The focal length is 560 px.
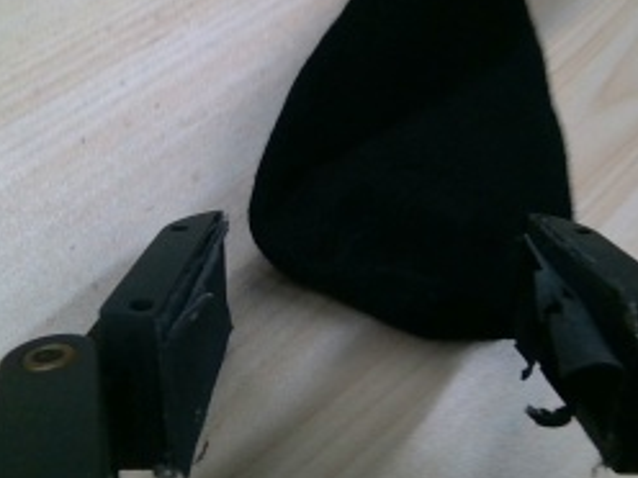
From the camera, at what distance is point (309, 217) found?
0.353ft

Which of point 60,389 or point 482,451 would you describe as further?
point 482,451

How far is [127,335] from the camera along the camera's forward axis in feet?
0.220

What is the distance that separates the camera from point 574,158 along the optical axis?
0.462 feet

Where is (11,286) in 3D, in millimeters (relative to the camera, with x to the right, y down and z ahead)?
(-59, 9, 108)

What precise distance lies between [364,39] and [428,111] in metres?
0.022

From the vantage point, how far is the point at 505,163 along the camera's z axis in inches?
4.88

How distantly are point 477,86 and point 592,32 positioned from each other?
5.0 cm

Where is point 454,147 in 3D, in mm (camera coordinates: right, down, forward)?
(30, -20, 123)

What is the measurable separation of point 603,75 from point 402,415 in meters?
0.107

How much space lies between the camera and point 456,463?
0.113 metres

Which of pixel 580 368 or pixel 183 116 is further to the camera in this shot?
pixel 183 116

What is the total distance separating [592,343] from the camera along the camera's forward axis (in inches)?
2.87

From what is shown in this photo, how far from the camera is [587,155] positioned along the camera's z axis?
0.142 meters

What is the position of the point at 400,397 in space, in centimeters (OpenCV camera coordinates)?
(1.7, 3.2, 11.5)

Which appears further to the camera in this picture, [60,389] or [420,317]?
[420,317]

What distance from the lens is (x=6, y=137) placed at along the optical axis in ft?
0.382

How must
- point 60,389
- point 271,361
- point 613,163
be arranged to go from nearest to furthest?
point 60,389 → point 271,361 → point 613,163

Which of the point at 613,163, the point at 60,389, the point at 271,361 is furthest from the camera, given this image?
the point at 613,163

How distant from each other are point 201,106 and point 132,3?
3.2 centimetres

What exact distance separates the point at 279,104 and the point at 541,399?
87 millimetres

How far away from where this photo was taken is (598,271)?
0.075 metres

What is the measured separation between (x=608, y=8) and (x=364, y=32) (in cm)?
8.2
